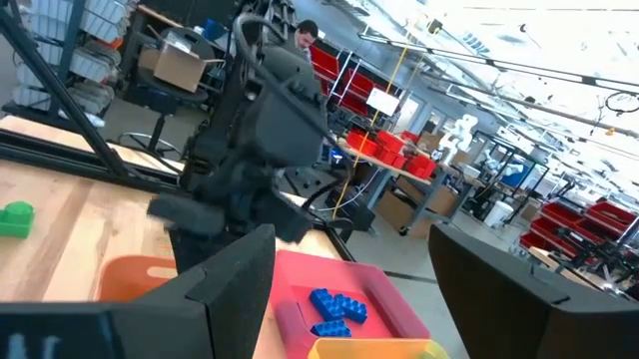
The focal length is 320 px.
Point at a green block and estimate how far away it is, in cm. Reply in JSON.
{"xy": [16, 214], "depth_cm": 40.5}
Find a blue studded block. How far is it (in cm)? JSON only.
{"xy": [331, 312], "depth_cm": 54.6}
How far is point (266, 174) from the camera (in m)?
0.315
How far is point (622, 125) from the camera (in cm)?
424.9
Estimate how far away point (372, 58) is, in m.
5.219
